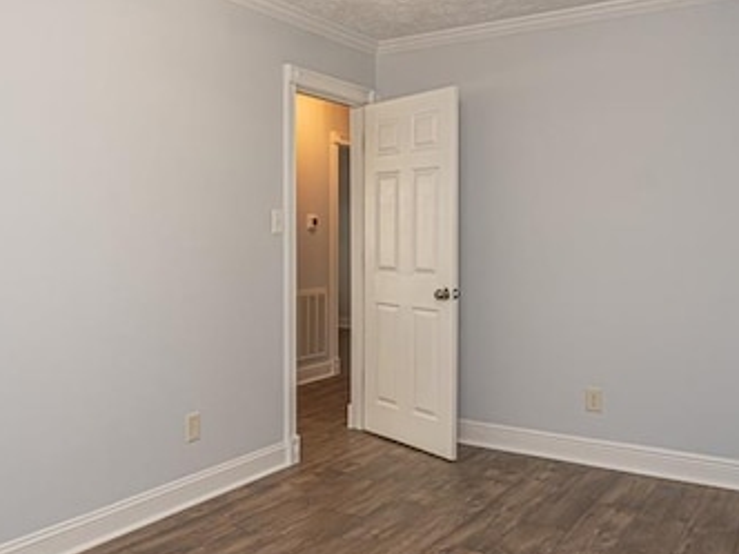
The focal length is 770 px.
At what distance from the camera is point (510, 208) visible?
4586mm

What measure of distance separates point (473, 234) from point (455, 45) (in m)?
1.17

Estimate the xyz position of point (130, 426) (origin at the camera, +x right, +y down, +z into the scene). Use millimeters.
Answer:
(-1030, 638, 3239)

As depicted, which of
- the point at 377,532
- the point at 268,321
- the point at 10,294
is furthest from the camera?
the point at 268,321

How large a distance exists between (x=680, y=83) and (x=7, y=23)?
3.24m

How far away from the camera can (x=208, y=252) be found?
3612mm

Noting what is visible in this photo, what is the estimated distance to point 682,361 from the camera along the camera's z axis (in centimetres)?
414

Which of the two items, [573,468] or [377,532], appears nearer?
[377,532]

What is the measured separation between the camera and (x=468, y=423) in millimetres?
4775

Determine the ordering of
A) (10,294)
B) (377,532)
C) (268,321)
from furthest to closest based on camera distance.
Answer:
1. (268,321)
2. (377,532)
3. (10,294)

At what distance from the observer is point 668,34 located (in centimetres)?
408

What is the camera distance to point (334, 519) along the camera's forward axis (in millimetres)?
3454

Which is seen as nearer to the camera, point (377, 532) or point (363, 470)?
point (377, 532)

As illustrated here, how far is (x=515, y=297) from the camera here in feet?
15.1

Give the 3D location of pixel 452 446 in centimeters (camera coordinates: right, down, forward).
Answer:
(45, 94, 436)

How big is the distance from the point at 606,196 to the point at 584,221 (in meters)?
0.18

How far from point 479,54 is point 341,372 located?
328 cm

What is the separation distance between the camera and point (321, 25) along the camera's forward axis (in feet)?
14.2

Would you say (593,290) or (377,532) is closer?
(377,532)

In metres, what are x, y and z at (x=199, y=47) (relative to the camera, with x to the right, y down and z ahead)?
(-0.81, -1.08, 3.51)

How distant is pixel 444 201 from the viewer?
436 centimetres

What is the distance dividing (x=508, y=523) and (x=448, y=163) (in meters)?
1.93

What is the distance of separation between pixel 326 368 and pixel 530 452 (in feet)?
8.26
